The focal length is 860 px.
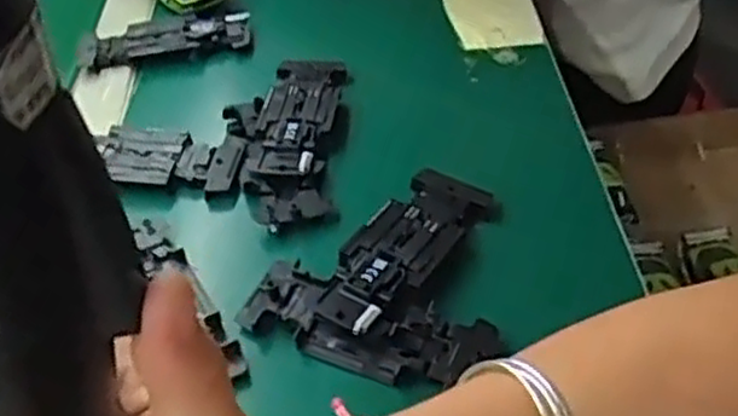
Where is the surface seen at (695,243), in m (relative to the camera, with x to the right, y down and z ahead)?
(0.280, 0.031, 0.743)

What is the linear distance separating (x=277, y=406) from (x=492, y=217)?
0.157 meters

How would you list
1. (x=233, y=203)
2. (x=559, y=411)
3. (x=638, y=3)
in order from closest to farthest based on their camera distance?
(x=559, y=411)
(x=233, y=203)
(x=638, y=3)

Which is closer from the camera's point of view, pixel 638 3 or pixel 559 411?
pixel 559 411

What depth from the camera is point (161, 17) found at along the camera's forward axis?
65.9cm

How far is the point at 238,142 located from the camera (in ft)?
1.748

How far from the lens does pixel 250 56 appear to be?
2.081ft

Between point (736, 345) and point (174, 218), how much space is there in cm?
31.3

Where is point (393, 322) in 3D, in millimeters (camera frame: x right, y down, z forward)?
(12, 56, 419)

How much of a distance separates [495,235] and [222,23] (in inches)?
11.27

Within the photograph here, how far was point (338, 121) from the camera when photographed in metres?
0.560

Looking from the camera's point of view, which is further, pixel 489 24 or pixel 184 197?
pixel 489 24

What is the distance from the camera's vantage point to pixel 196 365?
0.184 meters

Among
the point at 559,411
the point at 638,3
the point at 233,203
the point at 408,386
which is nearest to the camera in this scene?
the point at 559,411

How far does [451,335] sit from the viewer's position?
41.7cm

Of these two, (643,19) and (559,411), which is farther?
(643,19)

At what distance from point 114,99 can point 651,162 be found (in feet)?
1.716

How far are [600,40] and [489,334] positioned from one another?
0.507m

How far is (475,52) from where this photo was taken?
0.613 meters

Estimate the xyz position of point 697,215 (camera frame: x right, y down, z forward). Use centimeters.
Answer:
(31.2, 0.7, 82.0)

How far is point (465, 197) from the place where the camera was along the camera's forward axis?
48.7 centimetres

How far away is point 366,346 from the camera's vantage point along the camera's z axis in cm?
41.6

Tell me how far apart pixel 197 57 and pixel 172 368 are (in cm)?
47.8
